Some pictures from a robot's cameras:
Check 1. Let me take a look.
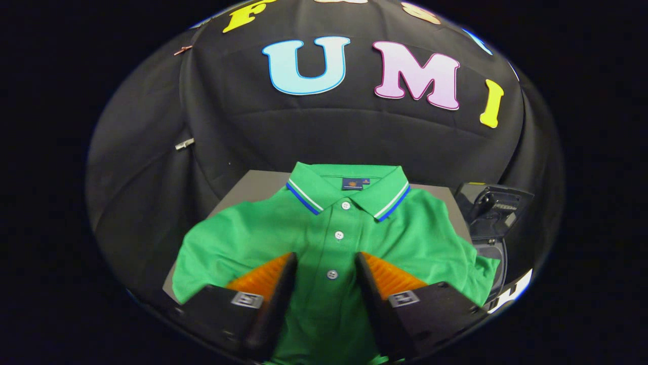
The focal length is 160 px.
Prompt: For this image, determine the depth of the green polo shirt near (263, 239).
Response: Close to 0.153 metres.

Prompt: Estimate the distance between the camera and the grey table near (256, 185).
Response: Estimated at 0.265 metres.

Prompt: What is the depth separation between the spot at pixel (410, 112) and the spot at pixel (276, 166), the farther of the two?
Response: by 0.235 metres

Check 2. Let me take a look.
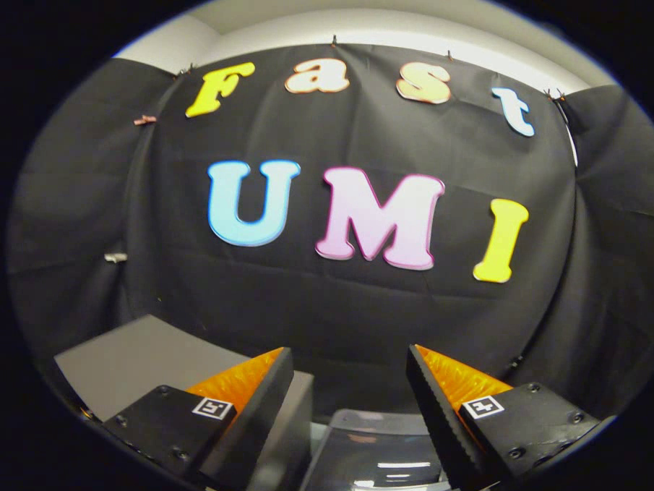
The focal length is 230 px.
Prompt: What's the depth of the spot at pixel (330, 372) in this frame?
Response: Depth: 0.615 metres.

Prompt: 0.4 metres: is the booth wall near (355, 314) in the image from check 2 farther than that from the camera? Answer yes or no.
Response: Yes

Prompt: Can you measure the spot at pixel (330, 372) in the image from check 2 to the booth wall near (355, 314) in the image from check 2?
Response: Roughly 0.250 metres.

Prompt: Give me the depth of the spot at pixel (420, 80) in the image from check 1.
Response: About 0.414 metres.

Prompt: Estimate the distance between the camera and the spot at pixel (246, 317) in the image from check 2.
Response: 0.642 metres or so.

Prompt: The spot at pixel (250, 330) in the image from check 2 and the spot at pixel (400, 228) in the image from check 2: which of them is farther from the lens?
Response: The spot at pixel (250, 330) in the image from check 2, by depth.

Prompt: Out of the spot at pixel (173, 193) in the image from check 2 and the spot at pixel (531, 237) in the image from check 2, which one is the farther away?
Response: The spot at pixel (173, 193) in the image from check 2.

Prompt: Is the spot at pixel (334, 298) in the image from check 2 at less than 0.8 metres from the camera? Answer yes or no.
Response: Yes

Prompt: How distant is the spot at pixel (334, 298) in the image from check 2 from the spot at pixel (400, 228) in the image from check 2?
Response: They're about 0.265 metres apart.

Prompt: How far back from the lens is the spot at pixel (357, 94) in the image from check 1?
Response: Looks like 0.502 metres.

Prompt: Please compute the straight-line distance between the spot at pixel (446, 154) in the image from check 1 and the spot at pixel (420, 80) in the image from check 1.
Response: 0.409 metres

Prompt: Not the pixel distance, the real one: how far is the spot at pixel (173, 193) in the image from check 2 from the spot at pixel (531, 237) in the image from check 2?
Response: About 1.148 metres, straight-line.

